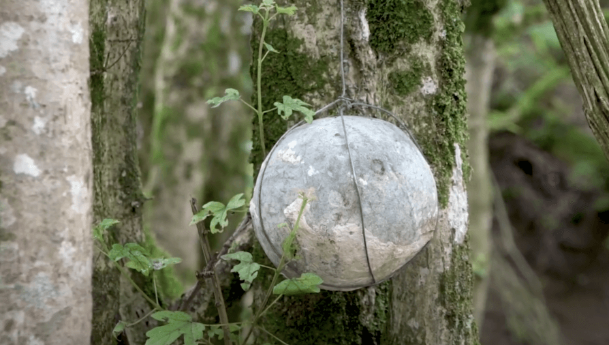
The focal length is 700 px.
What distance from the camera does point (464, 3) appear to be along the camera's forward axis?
2304mm

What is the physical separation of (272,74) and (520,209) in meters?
6.33

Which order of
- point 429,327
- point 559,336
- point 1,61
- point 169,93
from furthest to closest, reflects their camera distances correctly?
1. point 559,336
2. point 169,93
3. point 429,327
4. point 1,61

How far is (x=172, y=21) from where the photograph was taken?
18.4ft

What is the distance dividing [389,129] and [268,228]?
1.33 feet

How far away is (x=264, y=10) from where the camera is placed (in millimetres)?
2244

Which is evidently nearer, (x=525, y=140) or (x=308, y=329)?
(x=308, y=329)

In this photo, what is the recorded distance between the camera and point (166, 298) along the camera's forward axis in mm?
2863

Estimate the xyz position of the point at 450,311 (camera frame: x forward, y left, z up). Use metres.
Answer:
(2.14, -0.45, -0.43)

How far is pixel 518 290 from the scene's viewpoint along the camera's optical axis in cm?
595

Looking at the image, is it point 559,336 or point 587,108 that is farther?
point 559,336

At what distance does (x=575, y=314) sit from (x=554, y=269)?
21.3 inches

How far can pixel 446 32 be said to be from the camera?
2.19 m

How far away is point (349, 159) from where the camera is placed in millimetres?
1681

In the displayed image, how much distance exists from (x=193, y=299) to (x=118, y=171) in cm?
53

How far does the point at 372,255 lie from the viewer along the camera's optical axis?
5.45 ft

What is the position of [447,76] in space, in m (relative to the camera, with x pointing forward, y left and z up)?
(2.18, -0.45, 0.30)

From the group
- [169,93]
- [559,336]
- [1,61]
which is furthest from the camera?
[559,336]

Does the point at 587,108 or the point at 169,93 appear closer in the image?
the point at 587,108

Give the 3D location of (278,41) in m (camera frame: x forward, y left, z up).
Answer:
(2.21, 0.08, 0.41)

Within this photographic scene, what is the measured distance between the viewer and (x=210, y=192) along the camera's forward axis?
5.89 metres

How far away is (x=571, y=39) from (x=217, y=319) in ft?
4.97

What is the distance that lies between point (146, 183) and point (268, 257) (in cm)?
390
